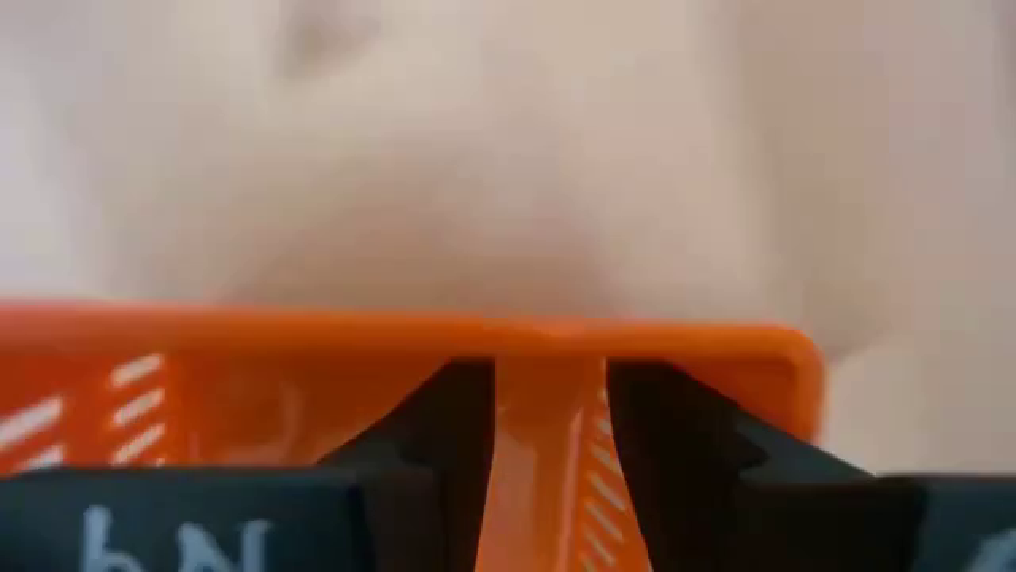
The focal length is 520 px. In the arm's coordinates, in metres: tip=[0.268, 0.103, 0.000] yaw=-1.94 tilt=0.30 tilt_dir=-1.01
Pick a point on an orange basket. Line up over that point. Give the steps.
Orange basket: at (546, 429)
Going straight down, the gripper lands at: (538, 355)
Error right in the image ≈ 0.003 m
Error up in the image ≈ -0.019 m
Image right, in the arm's axes = (cos(yaw), sin(yaw)) = (cos(-1.94), sin(-1.94)) = (-0.361, -0.933)
Image up, in the arm's axes = (-sin(yaw), cos(yaw)) = (0.933, -0.361)
Move = error right × image right + error up × image up = 0.003 × (-0.361, -0.933) + (-0.019) × (0.933, -0.361) = (-0.019, 0.004) m
Goal = tip + move = (0.268, 0.103) + (-0.019, 0.004) = (0.249, 0.107) m
Distance to move = √((-0.019)² + 0.004²) = 0.019 m
Lined up to begin with (within 0.02 m)? 0.019 < 0.02, so yes
